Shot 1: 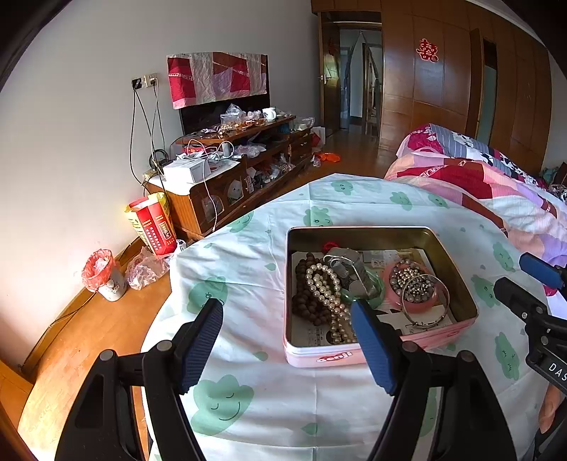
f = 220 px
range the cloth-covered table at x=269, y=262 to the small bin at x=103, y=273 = 102.9 cm.
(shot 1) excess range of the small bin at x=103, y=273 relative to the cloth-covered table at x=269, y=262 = 51.9 cm.
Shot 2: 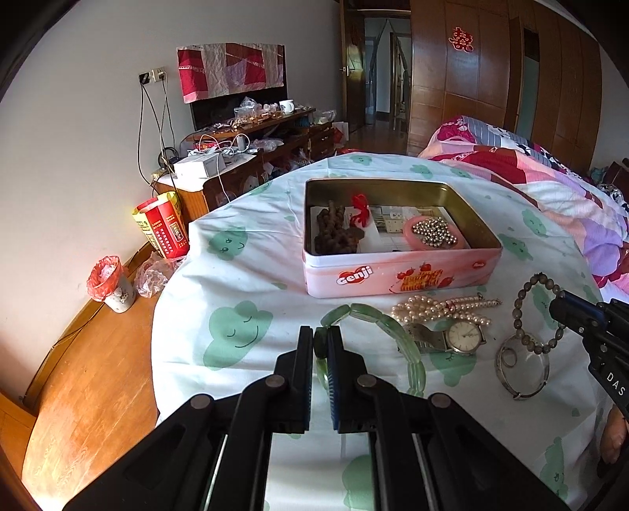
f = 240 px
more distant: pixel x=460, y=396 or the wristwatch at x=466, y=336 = The wristwatch at x=466, y=336.
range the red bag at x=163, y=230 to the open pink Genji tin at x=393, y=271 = 120.4 cm.
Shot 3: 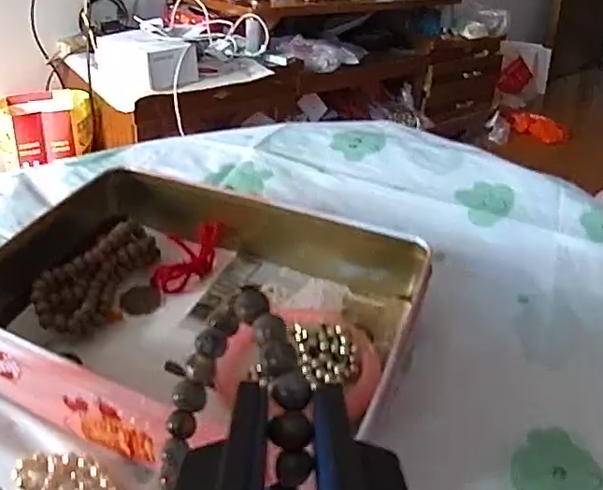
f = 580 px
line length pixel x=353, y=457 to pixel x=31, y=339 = 23.4 cm.
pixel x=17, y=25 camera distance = 127.4 cm.
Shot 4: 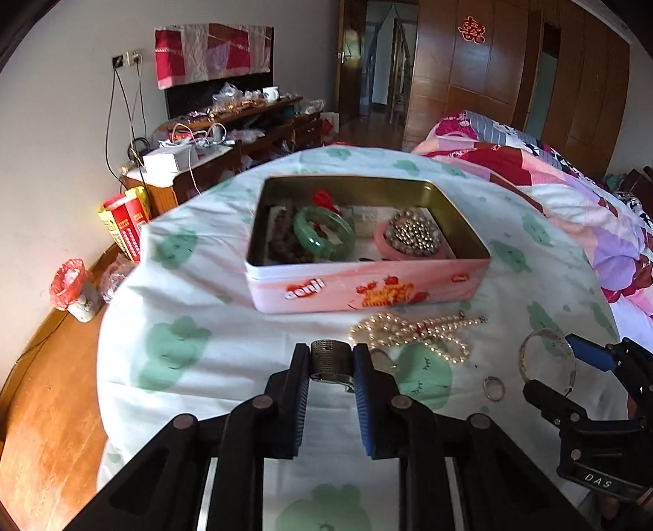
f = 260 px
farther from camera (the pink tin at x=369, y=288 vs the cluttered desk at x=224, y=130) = The cluttered desk.
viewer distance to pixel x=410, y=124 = 264.3 cm.
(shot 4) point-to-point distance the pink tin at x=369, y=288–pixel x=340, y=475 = 12.7 cm.
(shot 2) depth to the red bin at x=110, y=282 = 79.2 cm.
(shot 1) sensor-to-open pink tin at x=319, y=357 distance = 15.6 cm.
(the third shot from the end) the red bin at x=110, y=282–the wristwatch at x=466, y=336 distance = 122.5 cm.
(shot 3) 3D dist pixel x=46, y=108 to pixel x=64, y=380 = 121.5 cm.
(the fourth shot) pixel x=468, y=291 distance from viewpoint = 20.4 cm.
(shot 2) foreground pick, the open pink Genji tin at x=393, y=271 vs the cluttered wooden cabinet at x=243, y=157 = The open pink Genji tin.
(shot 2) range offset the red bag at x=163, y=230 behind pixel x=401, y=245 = 77.6 cm.
